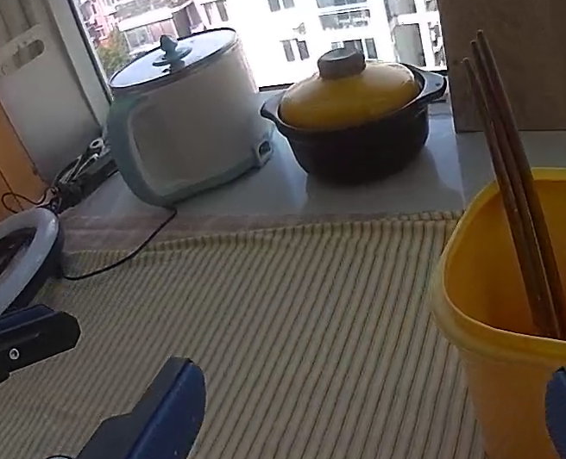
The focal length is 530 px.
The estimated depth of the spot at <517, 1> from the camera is 45.6 cm.
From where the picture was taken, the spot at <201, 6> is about 72.5 cm away.
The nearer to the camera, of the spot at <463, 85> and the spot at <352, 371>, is the spot at <352, 371>.
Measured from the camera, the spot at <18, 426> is 40.8 cm away.
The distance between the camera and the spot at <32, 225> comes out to 62.0 cm.
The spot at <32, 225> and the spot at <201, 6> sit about 38.6 cm from each other.
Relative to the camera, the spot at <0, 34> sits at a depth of 74.0 cm.
